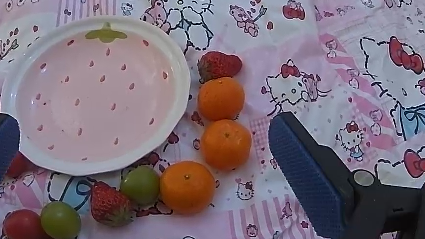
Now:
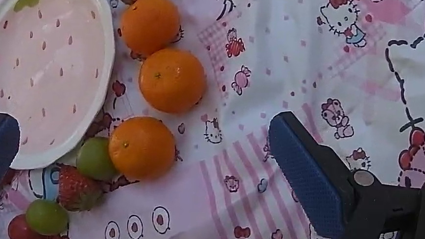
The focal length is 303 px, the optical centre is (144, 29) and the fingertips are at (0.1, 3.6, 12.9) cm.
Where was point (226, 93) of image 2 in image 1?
[265, 165]
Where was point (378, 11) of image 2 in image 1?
[375, 141]
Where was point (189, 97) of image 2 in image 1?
[236, 160]
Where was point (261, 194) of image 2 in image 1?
out of view
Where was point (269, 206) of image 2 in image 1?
out of view
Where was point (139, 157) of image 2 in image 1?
[192, 190]
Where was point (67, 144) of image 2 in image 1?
[103, 165]
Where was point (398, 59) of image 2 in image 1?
[382, 171]
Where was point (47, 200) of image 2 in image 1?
[67, 206]
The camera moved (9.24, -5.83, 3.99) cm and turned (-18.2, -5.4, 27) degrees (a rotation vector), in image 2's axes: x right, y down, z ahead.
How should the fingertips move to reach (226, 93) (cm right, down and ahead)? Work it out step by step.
Same point in image 1: (265, 165)
Lens distortion: too large to triangulate
Depth by eye ≈ 18.4 cm
Right of the camera ≈ 5.2 cm
Down from the camera ≈ 4.1 cm
Offset = (right, down, depth) - fingertips = (5.2, 4.1, 18.4) - (0.1, 3.6, 12.9) = (5.1, 0.5, 5.5) cm
Between the fingers? no
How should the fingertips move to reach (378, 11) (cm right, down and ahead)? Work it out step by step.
Same point in image 1: (375, 141)
Lens distortion: significant, but it mostly cancels in the depth
Without the rotation = (375, 141) rotated by (18.2, 5.4, -27) degrees = (426, -82)
Parallax in y = -82 - 11 = -93 px
Pixels from centre = -82 - 29 = -111 px
Depth = (focal length * move down - pixels from centre * move ahead) / parallax = (303 * (-5.83) - (-111) * 3.99) / (-93) = (-1766.49 - (-442.89)) / (-93) = -1323.6 / (-93) = 14.2 cm
Right of the camera ≈ 14.1 cm
Down from the camera ≈ -1.1 cm
Offset = (right, down, depth) - fingertips = (14.1, -1.1, 14.2) - (0.1, 3.6, 12.9) = (14.0, -4.7, 1.3) cm
Between the fingers? no
